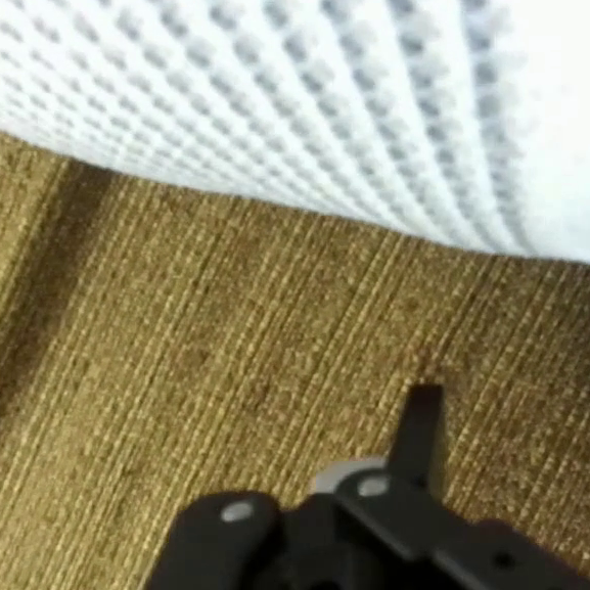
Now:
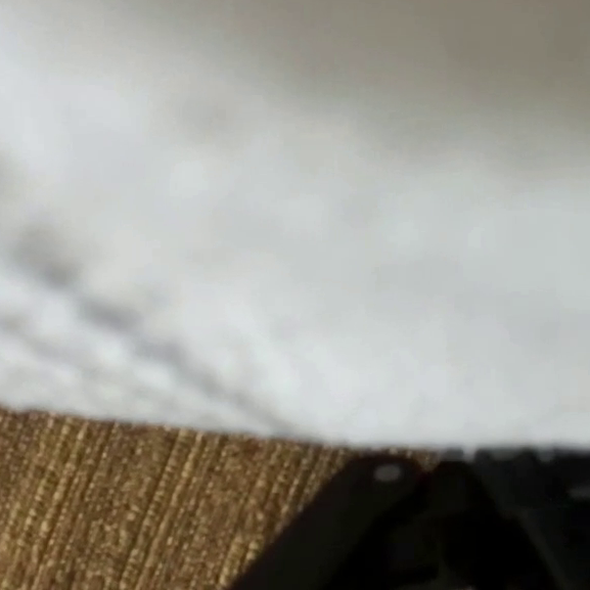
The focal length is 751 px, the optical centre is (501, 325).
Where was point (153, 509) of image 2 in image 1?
[333, 344]
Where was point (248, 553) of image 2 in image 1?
[403, 387]
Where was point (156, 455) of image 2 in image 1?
[340, 302]
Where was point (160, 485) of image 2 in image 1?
[340, 325]
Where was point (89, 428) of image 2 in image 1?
[292, 275]
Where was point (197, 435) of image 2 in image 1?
[373, 288]
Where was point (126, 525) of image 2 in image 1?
[311, 354]
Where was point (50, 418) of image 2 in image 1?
[263, 264]
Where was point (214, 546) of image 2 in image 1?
[377, 378]
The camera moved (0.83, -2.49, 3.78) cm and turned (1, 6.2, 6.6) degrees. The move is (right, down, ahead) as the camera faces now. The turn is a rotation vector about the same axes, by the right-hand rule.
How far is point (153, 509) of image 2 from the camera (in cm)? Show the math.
Match in image 1: (333, 344)
Lens distortion: small
Without the rotation = (333, 344) rotated by (-1, -6.2, -6.6) degrees = (249, 382)
Parallax in y = 382 - 509 = -127 px
Pixels from centre = 382 - 325 = 57 px
Depth = (focal length * move down - pixels from centre * move ahead) / parallax = (751 * (-2.49) - 57 * 3.78) / (-127) = (-1869.99 - 215.46) / (-127) = -2085.45 / (-127) = 16.4 cm
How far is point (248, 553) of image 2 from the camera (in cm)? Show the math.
Match in image 1: (403, 387)
Lens distortion: small
Without the rotation = (403, 387) rotated by (-1, -6.2, -6.6) degrees = (328, 417)
Parallax in y = 417 - 553 = -136 px
Pixels from centre = 417 - 325 = 92 px
Depth = (focal length * move down - pixels from centre * move ahead) / parallax = (751 * (-2.49) - 92 * 3.78) / (-136) = (-1869.99 - 347.76) / (-136) = -2217.75 / (-136) = 16.3 cm
